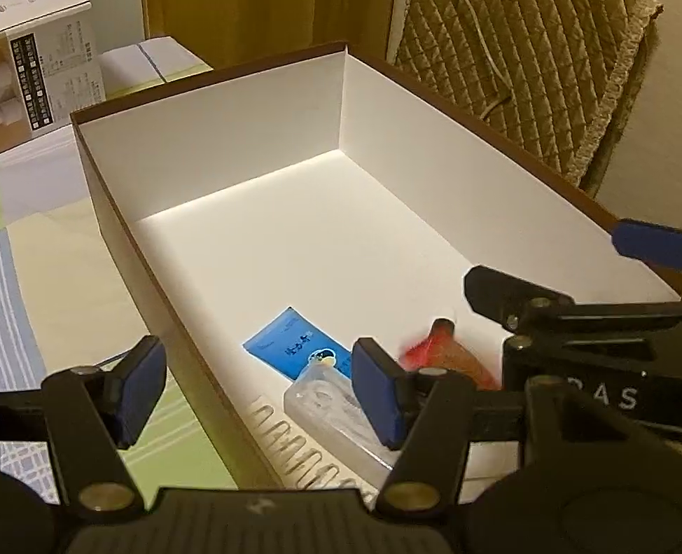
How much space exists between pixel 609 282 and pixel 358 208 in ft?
0.750

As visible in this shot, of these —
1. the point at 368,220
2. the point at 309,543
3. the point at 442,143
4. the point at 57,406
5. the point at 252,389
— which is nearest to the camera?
the point at 309,543

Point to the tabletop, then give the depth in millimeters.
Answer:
(5, 265), 365 millimeters

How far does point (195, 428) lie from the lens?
307mm

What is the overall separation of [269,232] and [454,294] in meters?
0.157

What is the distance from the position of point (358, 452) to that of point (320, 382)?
44mm

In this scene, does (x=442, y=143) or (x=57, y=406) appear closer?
(x=57, y=406)

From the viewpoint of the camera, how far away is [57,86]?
0.459 metres

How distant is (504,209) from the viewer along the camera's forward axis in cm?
36.7

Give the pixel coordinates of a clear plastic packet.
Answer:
[335,416]

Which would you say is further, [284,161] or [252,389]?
[284,161]

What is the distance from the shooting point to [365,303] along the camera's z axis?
1.279 ft

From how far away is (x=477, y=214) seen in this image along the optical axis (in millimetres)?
393

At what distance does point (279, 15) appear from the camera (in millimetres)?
782

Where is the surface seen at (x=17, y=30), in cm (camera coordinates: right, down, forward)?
(-30.4, -23.2, 38.6)

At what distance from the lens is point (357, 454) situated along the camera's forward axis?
23.9cm

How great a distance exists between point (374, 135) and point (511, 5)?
1.416 feet

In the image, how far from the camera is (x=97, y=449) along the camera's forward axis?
0.231 ft

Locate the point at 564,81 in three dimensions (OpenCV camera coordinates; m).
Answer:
(0.334, -0.270, 0.673)
